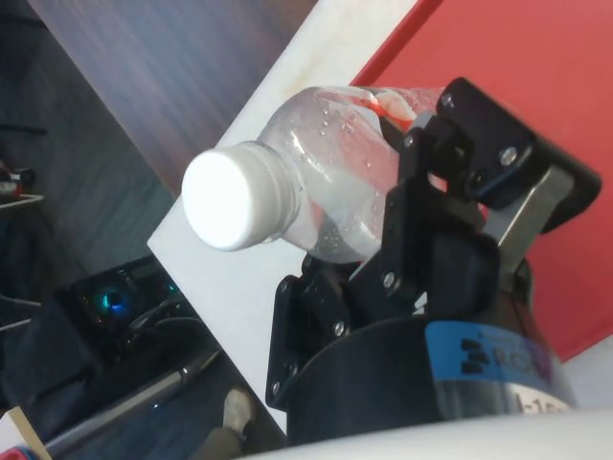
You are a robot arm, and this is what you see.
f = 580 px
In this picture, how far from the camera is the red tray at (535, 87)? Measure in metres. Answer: The red tray at (535, 87) sits about 0.399 m away.
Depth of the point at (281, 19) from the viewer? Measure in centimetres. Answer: The point at (281, 19) sits about 51.7 cm away.
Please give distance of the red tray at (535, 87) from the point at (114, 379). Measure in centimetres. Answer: They're about 128.7 cm apart.
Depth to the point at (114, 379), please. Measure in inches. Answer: Somewhere near 56.3 in.
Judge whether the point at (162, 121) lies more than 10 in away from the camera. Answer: yes
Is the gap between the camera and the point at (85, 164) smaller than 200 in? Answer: yes
